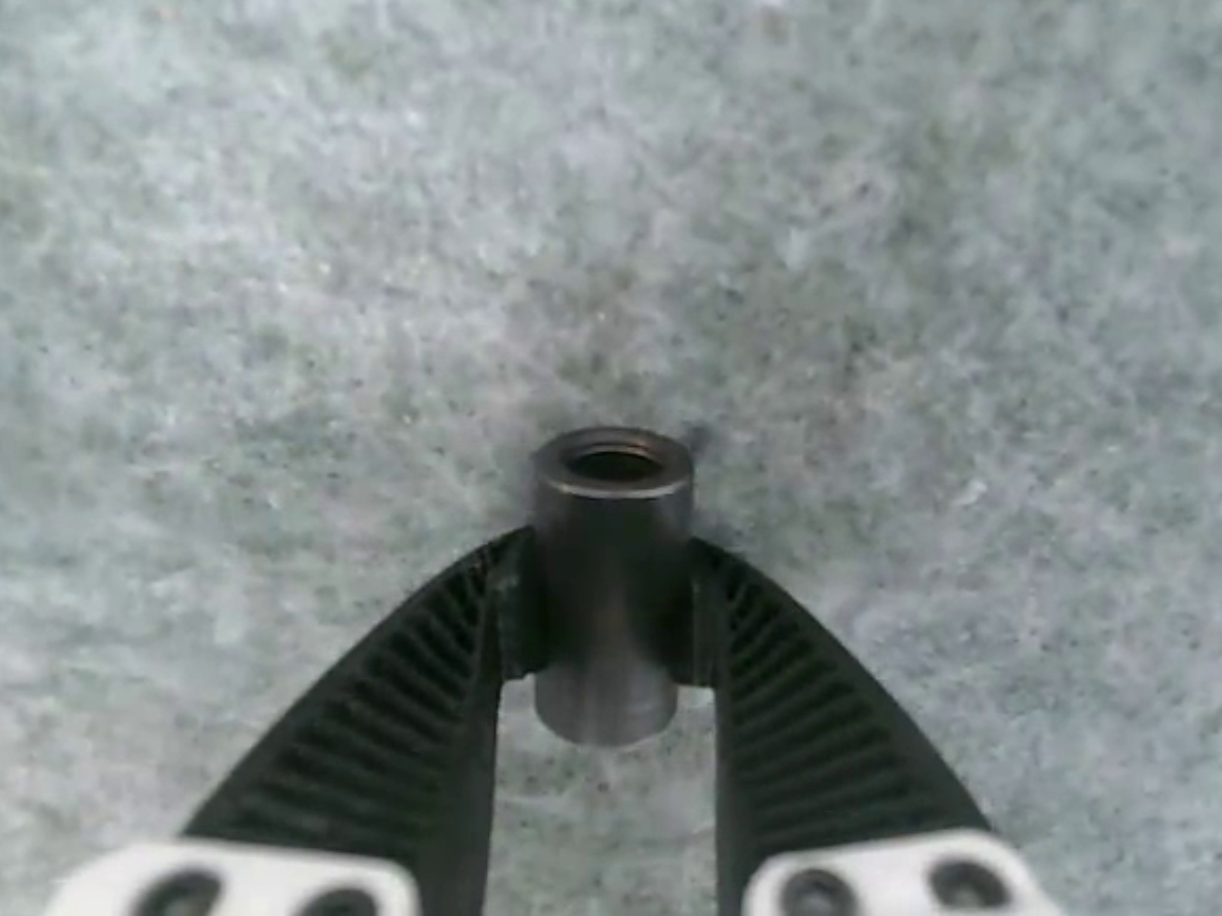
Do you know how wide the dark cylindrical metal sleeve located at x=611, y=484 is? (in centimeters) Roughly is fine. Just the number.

2

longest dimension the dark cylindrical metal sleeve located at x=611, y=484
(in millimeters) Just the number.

39

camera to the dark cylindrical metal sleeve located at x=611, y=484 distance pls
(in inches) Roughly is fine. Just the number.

4

